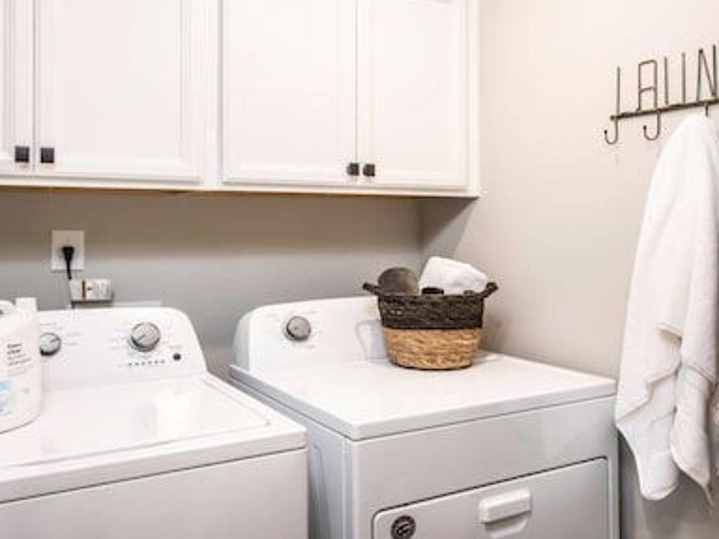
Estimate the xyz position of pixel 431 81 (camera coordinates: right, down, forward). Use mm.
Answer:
(232, -603, 2179)

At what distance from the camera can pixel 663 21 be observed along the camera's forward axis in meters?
1.64

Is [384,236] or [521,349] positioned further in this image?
[384,236]

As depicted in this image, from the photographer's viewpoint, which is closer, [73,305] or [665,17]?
[665,17]

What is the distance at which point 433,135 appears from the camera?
2.19 m

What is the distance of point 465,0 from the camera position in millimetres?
2220

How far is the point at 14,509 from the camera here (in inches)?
45.7

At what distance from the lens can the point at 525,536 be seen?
163cm

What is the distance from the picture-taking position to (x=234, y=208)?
226 cm

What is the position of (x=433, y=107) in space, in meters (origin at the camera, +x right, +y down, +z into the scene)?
(0.24, -0.52, 2.19)

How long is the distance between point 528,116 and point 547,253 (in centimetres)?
42

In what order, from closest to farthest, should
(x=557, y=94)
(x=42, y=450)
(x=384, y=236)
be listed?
1. (x=42, y=450)
2. (x=557, y=94)
3. (x=384, y=236)

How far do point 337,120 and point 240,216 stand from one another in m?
0.49

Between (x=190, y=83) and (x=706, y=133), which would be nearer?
(x=706, y=133)

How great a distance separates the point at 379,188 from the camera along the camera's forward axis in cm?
210

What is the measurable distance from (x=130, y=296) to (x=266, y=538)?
101 centimetres

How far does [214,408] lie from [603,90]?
4.19 feet

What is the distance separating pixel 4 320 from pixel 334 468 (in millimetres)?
736

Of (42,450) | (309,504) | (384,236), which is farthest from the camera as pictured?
(384,236)

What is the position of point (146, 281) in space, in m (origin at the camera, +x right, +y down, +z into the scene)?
(-0.63, 0.03, 2.13)

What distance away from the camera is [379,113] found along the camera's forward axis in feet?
6.85

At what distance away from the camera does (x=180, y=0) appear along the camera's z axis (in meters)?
1.79

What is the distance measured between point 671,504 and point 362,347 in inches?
36.5
